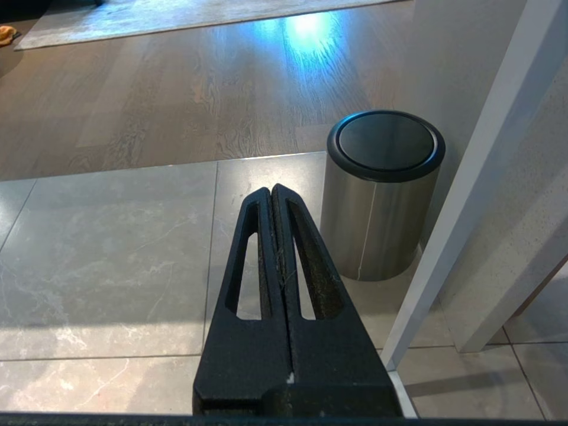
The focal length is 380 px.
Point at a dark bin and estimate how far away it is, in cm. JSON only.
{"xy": [382, 189], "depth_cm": 64.0}
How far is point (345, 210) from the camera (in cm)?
71.8
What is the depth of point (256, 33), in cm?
165.4
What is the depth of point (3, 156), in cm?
129.5
